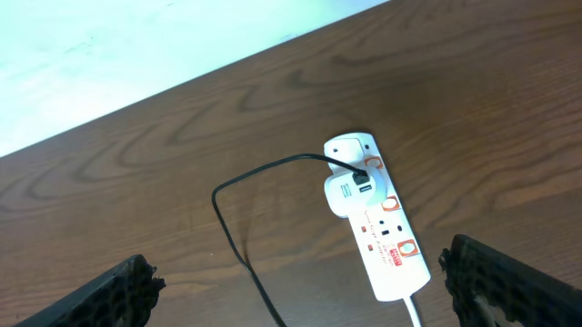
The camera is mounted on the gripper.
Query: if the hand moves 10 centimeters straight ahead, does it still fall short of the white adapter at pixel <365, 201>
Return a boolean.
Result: true
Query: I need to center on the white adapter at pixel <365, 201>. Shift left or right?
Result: right
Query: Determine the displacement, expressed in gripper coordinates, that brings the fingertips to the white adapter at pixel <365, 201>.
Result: 8.4 centimeters to the right, then 10.5 centimeters down, then 21.0 centimeters forward
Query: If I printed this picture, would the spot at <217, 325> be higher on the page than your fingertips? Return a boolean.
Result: false
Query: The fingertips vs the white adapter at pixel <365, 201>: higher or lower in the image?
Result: lower
